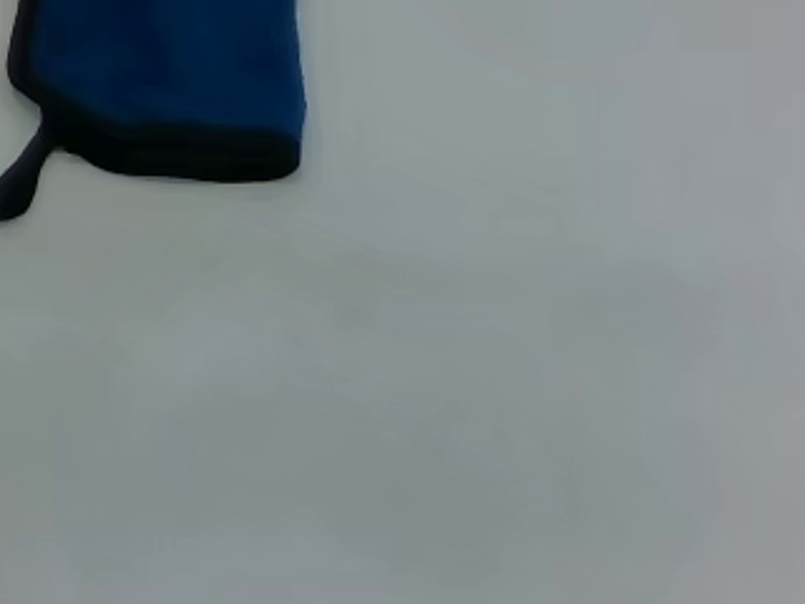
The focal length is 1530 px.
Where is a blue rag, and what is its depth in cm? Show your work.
Pixel: (164, 39)
Edges: (7, 62), (299, 70)
Span in pixels = √((299 - 7)² + (70 - 62)²) = 292 px
True span ≈ 11.1 cm
Distance from the camera = focal length · true span / span in pixels = 1530 · 11.1 / 292 = 58.2 cm
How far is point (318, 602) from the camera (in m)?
0.489
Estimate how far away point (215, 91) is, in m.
0.569
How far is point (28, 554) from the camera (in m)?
0.497
